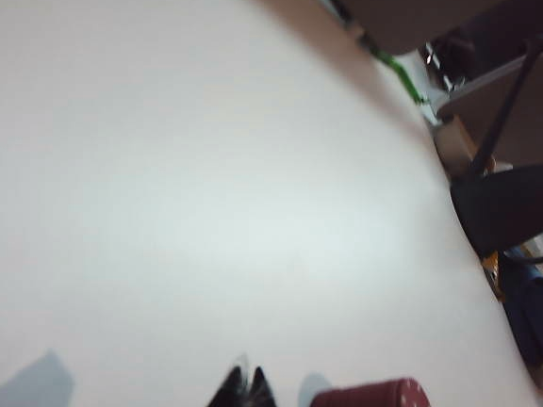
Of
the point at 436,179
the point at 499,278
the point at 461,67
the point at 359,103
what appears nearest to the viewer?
the point at 359,103

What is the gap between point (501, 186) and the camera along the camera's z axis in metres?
0.718

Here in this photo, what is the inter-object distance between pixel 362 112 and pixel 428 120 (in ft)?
1.359

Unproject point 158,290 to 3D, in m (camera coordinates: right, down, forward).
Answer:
(-0.047, 0.037, 0.181)

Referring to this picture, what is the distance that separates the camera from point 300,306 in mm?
258

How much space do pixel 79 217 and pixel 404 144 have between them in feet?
1.782

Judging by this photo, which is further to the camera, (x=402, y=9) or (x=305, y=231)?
(x=402, y=9)

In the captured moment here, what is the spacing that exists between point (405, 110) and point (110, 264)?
65.2 cm

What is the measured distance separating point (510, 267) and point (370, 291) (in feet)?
1.860

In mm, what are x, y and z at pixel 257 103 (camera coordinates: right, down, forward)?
(-10, -72, 310)

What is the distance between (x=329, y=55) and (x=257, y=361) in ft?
1.240

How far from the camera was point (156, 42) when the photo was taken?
0.241m

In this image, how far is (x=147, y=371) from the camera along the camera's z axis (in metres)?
0.163

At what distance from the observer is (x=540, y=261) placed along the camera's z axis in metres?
0.759

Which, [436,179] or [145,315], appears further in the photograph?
[436,179]

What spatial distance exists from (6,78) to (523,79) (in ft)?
2.484

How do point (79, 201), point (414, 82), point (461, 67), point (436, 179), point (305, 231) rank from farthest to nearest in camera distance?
1. point (461, 67)
2. point (414, 82)
3. point (436, 179)
4. point (305, 231)
5. point (79, 201)

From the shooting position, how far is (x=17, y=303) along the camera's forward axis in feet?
0.450

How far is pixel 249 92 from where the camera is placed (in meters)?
0.305

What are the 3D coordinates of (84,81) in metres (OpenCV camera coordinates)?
(-0.081, -0.053, 0.191)

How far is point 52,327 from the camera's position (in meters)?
0.143

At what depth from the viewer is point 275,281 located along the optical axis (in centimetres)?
24.8

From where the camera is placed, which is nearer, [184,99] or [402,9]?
[184,99]
